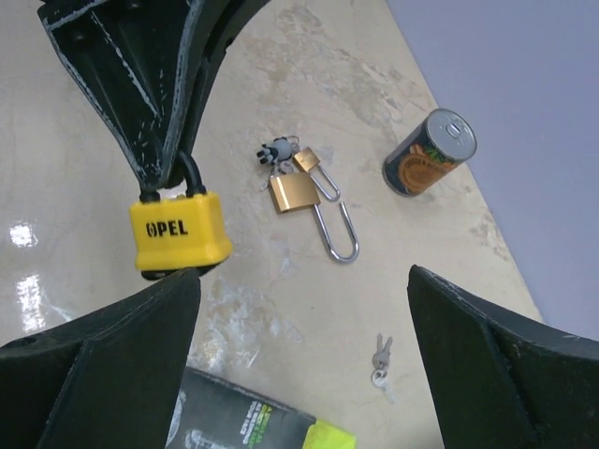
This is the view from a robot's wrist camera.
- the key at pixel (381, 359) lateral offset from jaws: right: 9 centimeters
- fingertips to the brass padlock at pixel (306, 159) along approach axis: 30 centimeters
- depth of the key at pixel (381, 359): 43 centimeters
